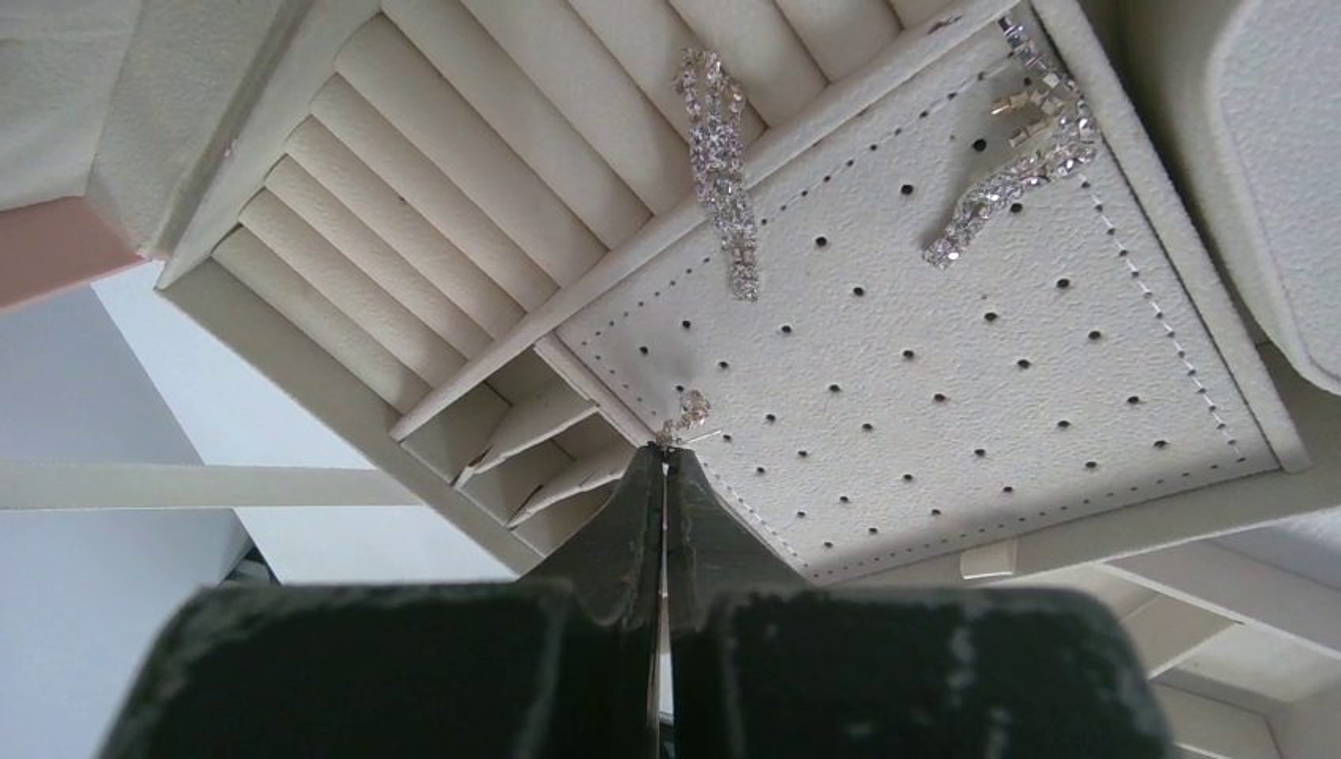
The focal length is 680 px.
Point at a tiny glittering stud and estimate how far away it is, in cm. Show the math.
Position in the image: (710, 90)
Edges: (700, 51), (752, 300)
Span in pixels = √((752 - 700)² + (300 - 51)²) = 254 px
Actual span ≈ 4.3 cm
Distance = focal length × actual span / span in pixels = 680 × 4.3 / 254 = 11.5 cm
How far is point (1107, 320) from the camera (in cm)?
11.3
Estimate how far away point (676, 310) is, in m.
0.14
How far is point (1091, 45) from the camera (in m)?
0.09
